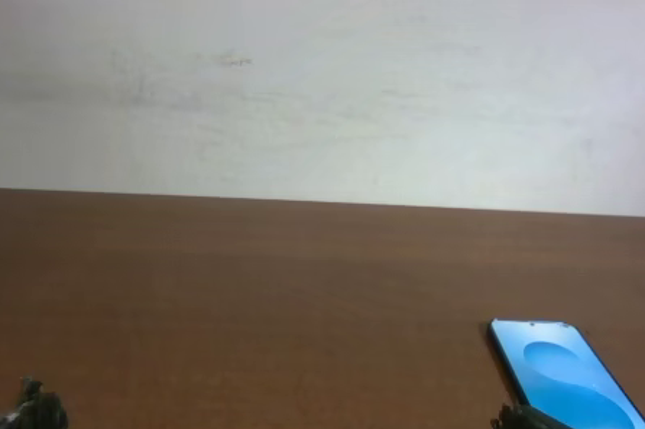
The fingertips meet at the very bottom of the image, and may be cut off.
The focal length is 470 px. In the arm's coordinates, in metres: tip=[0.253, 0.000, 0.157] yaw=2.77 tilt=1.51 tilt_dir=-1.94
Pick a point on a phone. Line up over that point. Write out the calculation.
Phone: at (564, 382)
Going straight down, the gripper lands: below the image
Gap right in the image ≈ 0.210 m
Gap up in the image ≈ 0.190 m
Image right, in the arm's axes = (cos(yaw), sin(yaw)) = (cos(2.77), sin(2.77)) = (-0.932, 0.363)
Image up, in the arm's axes = (-sin(yaw), cos(yaw)) = (-0.363, -0.932)
Move = gap right × image right + gap up × image up = 0.210 × (-0.932, 0.363) + 0.190 × (-0.363, -0.932) = (-0.265, -0.101) m
Target = tip + move = (0.253, 0.000) + (-0.265, -0.101) = (-0.012, -0.101) m
Distance to move = √((-0.265)² + (-0.101)²) = 0.284 m
Lined up already (within 0.02 m)? 0.284 ≥ 0.02, so no
